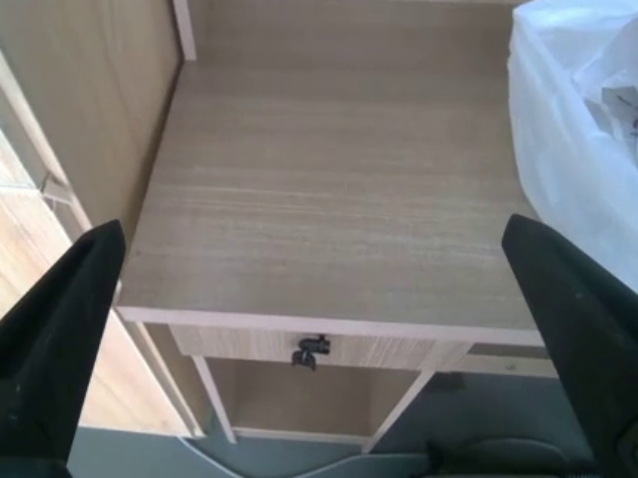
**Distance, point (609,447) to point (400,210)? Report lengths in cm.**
38.1 cm

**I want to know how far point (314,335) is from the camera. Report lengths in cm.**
43.7 cm

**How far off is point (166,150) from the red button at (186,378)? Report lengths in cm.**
This photo doesn't show any red button.

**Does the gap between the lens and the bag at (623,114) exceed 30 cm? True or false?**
true

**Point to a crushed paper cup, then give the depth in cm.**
The camera can't see the crushed paper cup from here.

